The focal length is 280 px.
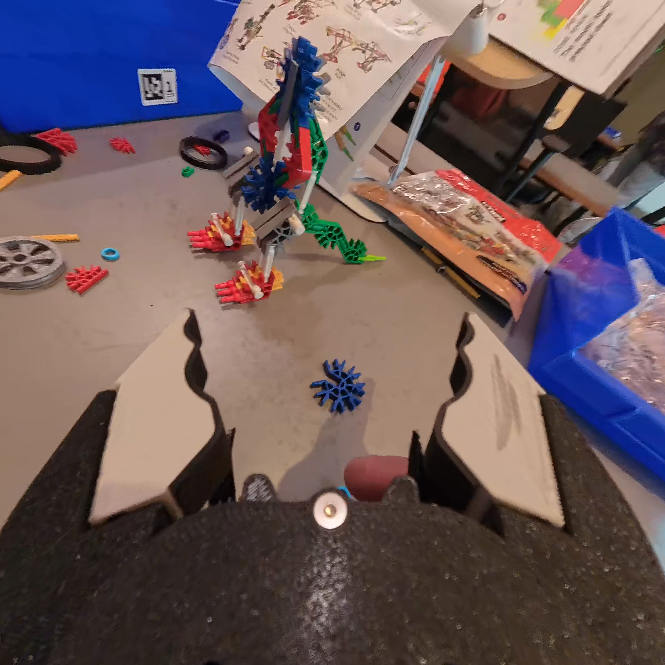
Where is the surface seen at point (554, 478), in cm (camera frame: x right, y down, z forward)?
(4.8, 3.2, 6.1)

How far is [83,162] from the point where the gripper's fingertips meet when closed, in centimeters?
25.9

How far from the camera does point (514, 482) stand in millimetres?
60

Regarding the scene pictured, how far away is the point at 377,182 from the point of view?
1.282ft

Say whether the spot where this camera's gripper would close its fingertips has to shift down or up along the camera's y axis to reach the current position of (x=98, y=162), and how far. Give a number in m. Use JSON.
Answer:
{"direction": "up", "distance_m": 0.132}

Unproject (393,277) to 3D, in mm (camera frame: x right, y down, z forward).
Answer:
(63, -57, 289)

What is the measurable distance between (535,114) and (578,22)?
1.18 metres

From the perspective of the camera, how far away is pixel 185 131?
313 mm

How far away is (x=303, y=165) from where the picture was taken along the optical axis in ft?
0.49

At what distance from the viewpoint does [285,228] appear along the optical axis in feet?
0.57

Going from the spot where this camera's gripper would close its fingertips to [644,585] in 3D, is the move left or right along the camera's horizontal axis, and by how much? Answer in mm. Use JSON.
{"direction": "right", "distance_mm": 51}

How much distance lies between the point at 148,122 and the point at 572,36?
0.40 meters

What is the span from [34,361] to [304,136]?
0.18 meters

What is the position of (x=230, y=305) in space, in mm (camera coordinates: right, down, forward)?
(-74, -20, 203)

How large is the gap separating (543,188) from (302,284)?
96.22 inches

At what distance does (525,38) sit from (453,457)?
0.34 m

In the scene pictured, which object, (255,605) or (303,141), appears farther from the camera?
(303,141)

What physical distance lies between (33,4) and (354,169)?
0.806 ft

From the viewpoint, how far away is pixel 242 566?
45 mm

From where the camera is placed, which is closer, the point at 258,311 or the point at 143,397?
the point at 143,397

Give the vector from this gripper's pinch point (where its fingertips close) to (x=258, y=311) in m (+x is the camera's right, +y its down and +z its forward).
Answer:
(-0.056, -0.001, 0.055)

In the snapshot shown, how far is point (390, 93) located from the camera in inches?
9.65

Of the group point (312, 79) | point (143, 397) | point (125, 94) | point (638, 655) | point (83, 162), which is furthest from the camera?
point (125, 94)

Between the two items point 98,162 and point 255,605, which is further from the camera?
point 98,162

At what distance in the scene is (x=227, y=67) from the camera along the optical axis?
9.15 inches

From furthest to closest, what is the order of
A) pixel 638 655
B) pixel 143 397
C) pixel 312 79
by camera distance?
pixel 312 79 > pixel 143 397 > pixel 638 655

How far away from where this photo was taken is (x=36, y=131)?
9.14 inches
